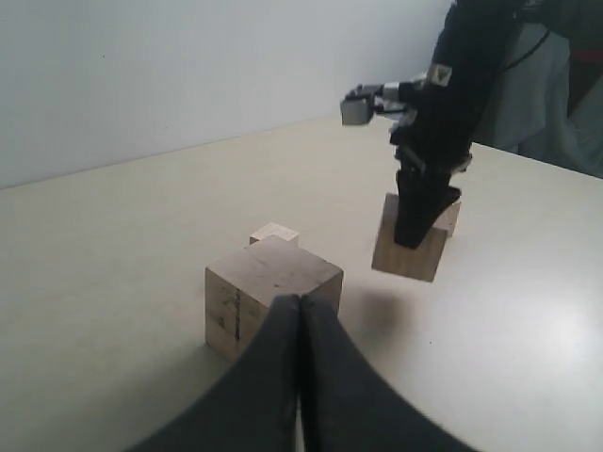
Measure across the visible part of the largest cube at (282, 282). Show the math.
Actual span ≈ 11.3 cm
Edge pixels: (205, 319), (327, 262)
Apparent span = √((327 - 205)² + (319 - 262)²) = 135 px
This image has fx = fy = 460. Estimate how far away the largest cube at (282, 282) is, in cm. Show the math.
Distance = focal length · actual span / apparent span = 460 · 11.3 / 135 = 38.5 cm
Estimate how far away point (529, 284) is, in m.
0.516
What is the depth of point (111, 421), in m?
0.331
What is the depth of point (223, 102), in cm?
84.6
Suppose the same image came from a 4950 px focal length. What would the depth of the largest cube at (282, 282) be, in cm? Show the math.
Distance = focal length · actual span / apparent span = 4950 · 11.3 / 135 = 414.3 cm
